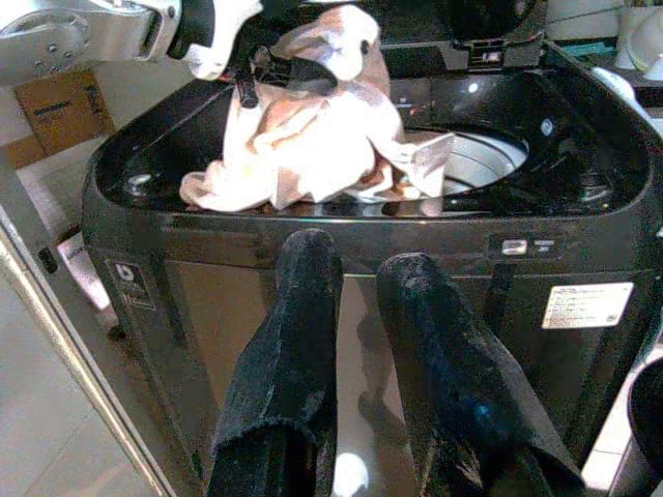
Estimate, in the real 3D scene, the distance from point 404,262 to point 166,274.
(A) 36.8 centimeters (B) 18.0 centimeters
A
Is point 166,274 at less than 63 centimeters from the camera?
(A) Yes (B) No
A
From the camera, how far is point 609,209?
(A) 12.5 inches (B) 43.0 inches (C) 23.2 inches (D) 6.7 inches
A
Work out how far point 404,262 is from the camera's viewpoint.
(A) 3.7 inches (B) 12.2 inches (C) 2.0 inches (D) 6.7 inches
A
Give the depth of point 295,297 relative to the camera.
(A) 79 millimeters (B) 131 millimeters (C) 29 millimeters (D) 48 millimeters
A
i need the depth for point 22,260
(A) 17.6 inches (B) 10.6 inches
A
